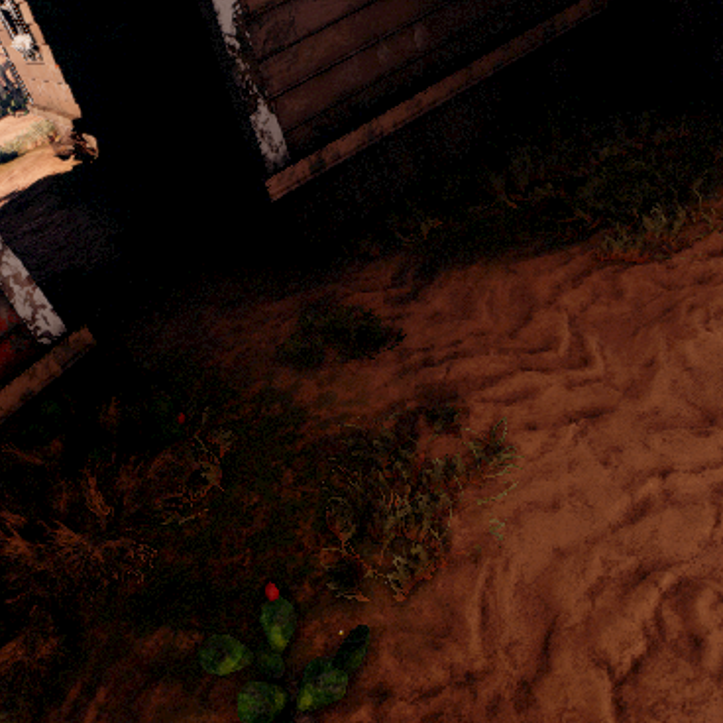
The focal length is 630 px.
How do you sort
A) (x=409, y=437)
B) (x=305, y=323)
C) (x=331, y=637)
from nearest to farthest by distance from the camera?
1. (x=331, y=637)
2. (x=409, y=437)
3. (x=305, y=323)

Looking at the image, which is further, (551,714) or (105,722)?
(105,722)

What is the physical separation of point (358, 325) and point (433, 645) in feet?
6.63

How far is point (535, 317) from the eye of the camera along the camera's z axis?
3602 millimetres

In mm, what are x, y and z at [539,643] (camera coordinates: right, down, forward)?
(608, 986, 2162)

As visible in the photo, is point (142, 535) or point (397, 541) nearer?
point (397, 541)

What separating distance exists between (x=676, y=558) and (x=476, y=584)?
2.28 ft

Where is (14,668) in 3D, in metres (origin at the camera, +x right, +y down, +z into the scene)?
(-1.45, 1.29, 2.32)

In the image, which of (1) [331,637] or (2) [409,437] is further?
(2) [409,437]

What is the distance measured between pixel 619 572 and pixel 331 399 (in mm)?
1671

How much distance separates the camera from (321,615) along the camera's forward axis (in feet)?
7.84

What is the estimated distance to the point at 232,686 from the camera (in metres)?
2.22

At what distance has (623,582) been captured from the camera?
2289 millimetres

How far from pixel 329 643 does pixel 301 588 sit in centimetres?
29

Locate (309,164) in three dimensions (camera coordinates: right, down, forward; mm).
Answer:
(-368, -1246, 4291)

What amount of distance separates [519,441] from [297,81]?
2.67 meters

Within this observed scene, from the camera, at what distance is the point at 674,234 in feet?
12.6

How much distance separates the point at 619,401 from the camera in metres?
2.96

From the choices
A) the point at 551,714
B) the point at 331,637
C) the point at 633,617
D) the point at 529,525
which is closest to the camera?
the point at 551,714

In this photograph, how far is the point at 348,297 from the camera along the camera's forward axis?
425 centimetres

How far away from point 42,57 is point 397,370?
7.05 metres

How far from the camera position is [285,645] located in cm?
214

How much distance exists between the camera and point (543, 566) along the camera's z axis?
7.82 ft
